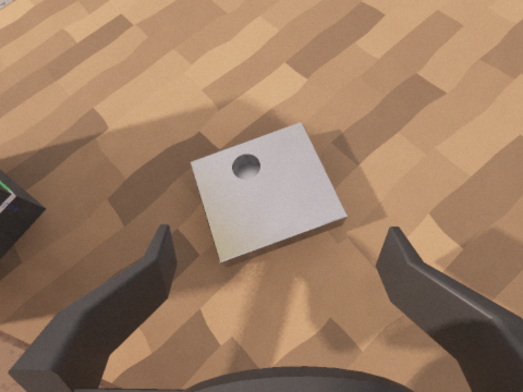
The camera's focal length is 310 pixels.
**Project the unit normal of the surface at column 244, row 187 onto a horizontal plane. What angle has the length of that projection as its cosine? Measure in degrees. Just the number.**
90

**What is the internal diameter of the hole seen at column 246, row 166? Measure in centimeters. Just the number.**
1.5

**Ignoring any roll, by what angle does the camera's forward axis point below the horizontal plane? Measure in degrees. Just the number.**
69

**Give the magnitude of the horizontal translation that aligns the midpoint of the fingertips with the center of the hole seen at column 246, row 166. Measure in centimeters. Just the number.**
5.0

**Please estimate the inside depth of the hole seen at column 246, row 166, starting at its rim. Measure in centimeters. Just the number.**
1.1

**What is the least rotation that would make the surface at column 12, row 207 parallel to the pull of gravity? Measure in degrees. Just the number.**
0

